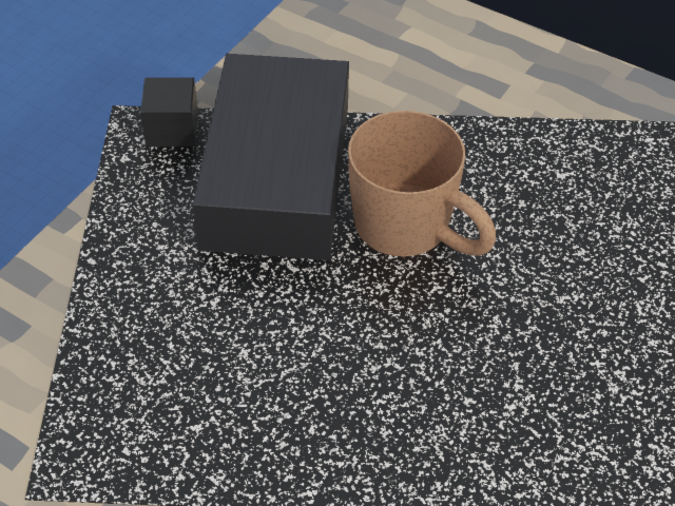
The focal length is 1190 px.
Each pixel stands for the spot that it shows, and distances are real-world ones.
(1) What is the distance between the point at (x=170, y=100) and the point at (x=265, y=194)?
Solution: 0.121 m
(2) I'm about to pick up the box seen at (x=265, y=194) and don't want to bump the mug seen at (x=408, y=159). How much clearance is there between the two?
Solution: 0.008 m
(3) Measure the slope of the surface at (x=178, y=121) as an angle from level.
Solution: 90 deg
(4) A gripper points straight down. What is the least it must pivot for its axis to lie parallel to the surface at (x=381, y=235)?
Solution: 6 deg
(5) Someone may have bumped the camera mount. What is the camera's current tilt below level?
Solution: 50 deg
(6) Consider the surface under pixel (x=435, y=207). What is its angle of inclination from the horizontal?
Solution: 87 deg
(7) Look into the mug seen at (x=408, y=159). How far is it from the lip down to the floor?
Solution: 0.063 m
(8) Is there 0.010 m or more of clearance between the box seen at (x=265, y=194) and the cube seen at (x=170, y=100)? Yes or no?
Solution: Yes
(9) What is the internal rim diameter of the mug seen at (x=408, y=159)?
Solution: 0.071 m
